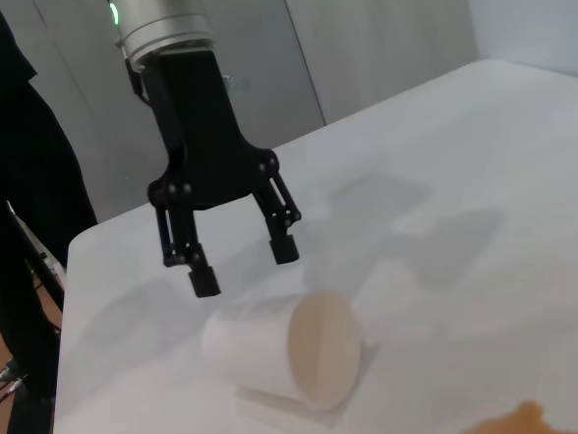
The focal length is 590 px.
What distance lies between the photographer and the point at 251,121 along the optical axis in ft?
6.753

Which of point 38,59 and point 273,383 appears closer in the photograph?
point 273,383

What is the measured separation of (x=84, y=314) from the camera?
1.862 feet

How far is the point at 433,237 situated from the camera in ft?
1.637

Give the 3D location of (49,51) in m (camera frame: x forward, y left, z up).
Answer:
(1.801, 0.718, 0.496)

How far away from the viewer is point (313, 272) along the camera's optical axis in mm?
511

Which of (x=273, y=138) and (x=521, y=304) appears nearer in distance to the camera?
(x=521, y=304)

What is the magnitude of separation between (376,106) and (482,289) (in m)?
0.433

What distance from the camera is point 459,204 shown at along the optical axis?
0.532 m

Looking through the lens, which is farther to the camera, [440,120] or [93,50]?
[93,50]

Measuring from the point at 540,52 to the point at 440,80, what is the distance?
13.7 cm

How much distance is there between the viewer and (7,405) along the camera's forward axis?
1.657m

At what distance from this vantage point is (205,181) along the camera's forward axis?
1.233 feet

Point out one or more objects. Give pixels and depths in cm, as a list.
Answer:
- white cup [287, 353]: 33.8 cm

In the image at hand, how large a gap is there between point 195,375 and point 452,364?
18.5 centimetres

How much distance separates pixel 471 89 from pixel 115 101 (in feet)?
4.608

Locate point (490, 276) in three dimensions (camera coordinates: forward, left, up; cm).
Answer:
(43.6, -14.6, -4.3)

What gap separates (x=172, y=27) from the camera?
358 millimetres
